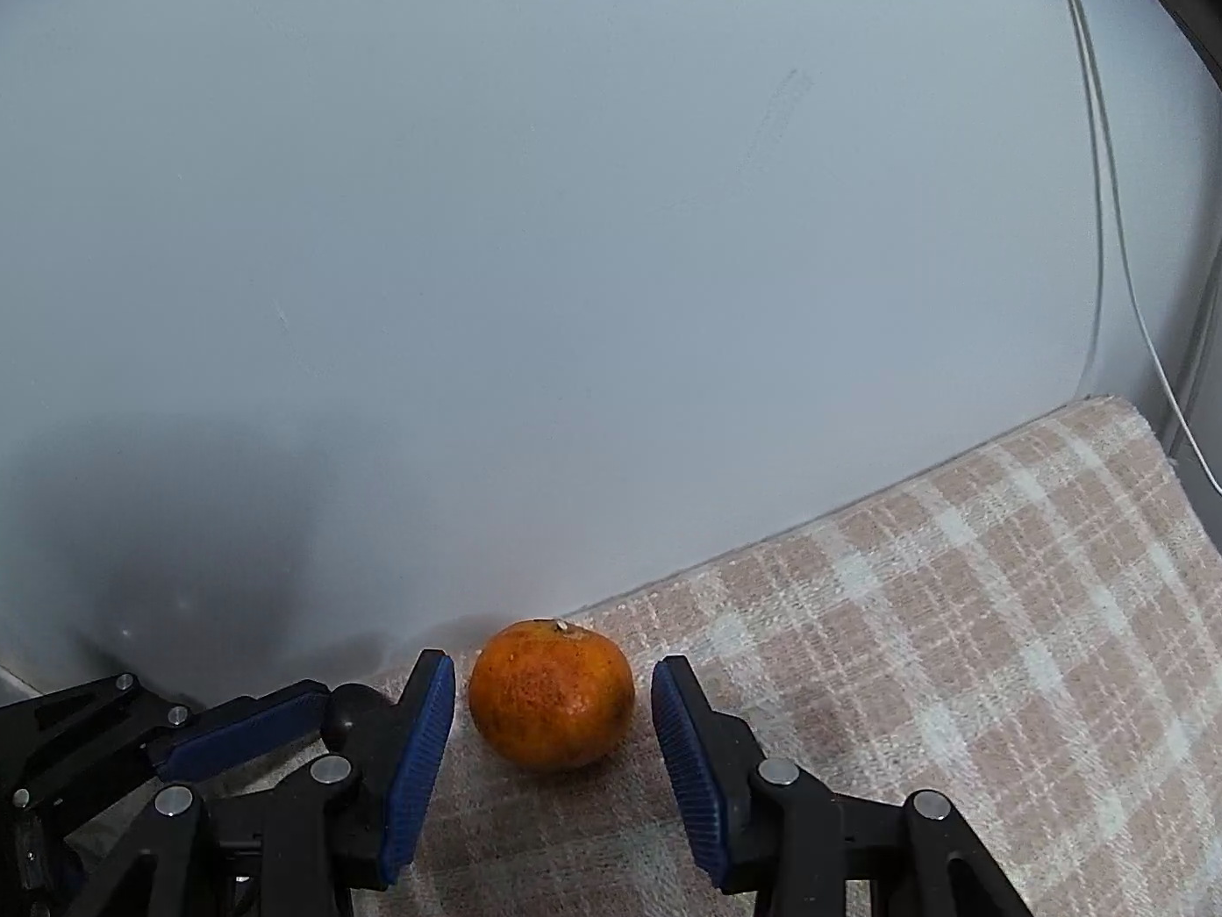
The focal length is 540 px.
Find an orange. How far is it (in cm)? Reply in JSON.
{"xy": [553, 707], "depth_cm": 12.4}
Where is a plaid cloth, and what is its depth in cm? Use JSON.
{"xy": [939, 679], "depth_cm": 12.5}
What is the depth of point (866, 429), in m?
0.151
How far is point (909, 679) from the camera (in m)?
0.129
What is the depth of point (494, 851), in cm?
13.7
